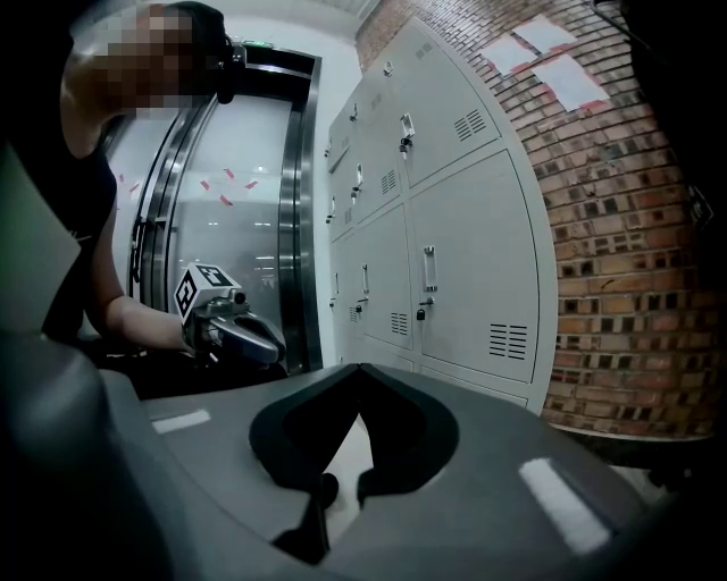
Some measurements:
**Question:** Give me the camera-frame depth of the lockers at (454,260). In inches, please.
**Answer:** About 12.9 inches from the camera.

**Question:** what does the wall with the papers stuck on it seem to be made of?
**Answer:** bricks

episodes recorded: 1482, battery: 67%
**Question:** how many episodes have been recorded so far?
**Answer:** 1482 episodes have been recorded so far.

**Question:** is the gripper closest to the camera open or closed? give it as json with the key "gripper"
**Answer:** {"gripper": "open"}

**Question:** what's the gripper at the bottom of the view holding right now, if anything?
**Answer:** nothing

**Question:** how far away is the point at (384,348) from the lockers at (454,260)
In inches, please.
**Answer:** I'd say 14.2 inches.

